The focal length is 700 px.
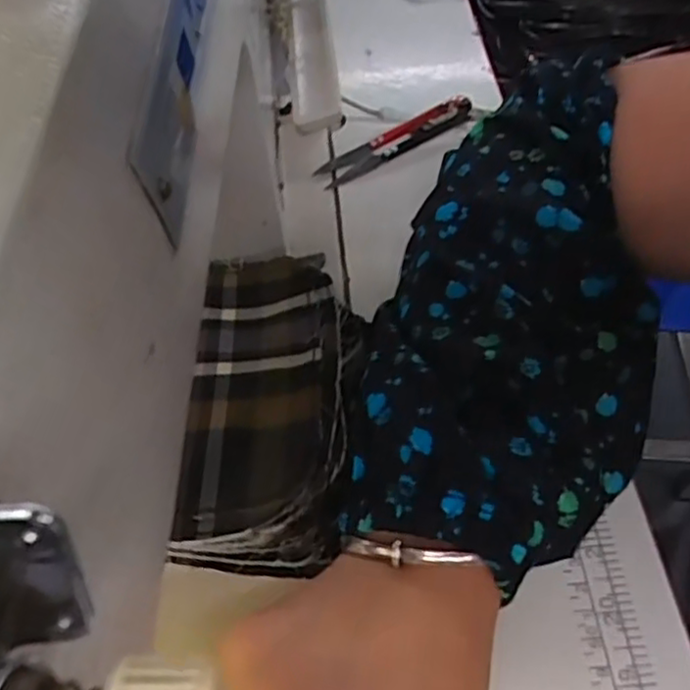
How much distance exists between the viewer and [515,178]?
294 mm

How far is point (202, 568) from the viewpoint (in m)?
0.279

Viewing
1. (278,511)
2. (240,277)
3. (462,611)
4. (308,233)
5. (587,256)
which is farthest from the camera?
(308,233)

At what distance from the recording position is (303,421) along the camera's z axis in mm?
281

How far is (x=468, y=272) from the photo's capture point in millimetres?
275

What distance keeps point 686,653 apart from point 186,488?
7.76 inches

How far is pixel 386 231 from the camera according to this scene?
0.388 meters

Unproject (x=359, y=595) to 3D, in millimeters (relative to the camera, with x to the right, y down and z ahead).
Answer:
(4, 79, 221)

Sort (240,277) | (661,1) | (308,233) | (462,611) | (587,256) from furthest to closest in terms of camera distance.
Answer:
(661,1), (308,233), (240,277), (587,256), (462,611)

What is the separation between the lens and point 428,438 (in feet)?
0.802

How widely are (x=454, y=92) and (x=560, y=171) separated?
591mm

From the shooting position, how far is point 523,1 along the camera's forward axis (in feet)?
2.546

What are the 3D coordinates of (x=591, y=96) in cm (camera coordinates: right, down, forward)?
(10.6, -10.7, 30.2)

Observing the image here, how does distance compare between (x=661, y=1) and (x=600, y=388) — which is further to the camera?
(x=661, y=1)

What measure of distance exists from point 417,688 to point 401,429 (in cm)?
8.3

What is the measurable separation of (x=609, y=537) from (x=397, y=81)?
0.635 metres

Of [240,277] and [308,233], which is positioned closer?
[240,277]

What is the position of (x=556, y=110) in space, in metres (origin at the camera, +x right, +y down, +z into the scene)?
(0.091, -0.101, 0.302)

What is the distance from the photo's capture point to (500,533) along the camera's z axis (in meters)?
0.231

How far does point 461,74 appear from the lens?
0.786 metres

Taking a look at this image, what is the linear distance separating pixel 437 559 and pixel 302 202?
0.776ft

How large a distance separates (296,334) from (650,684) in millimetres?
190

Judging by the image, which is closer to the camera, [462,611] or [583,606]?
[462,611]
